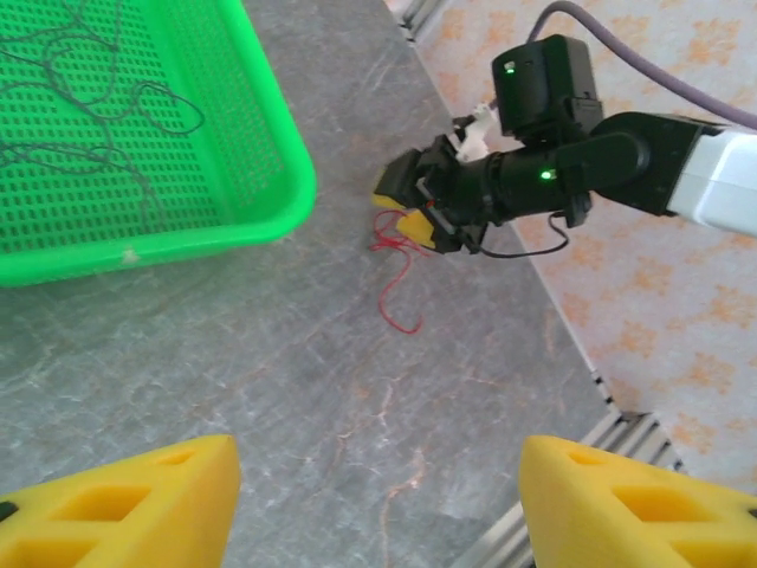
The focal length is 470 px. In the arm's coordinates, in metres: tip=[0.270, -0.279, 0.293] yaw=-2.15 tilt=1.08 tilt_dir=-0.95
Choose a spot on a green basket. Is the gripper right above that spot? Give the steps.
Green basket: at (230, 184)
Where the gripper would land: (142, 518)
Gap right in the image: about 0.009 m
Gap up in the image: about 0.269 m
Image right, in the arm's axes = (cos(yaw), sin(yaw)) = (cos(-2.15), sin(-2.15)) = (-0.547, -0.837)
Image up, in the arm's axes = (-sin(yaw), cos(yaw)) = (0.837, -0.547)
Move = gap right * image right + gap up * image up = 0.009 * (-0.547, -0.837) + 0.269 * (0.837, -0.547) = (0.220, -0.155) m
Goal = tip + move = (0.270, -0.279) + (0.220, -0.155) = (0.490, -0.434) m
Distance to move = sqrt(0.220^2 + (-0.155)^2) = 0.269 m
Lined up (within 0.02 m)? 0.269 >= 0.02, so no
